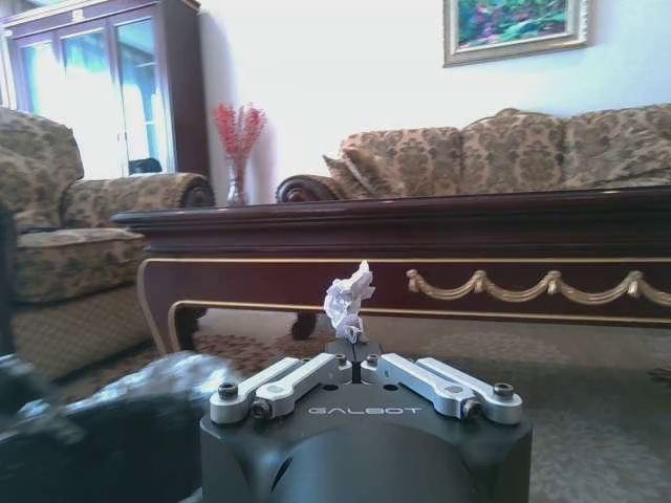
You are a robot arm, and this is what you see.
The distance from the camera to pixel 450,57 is 2.5m.
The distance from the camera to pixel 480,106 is 2.5m.
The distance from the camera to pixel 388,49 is 2.7m.
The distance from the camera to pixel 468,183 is 2.3m.
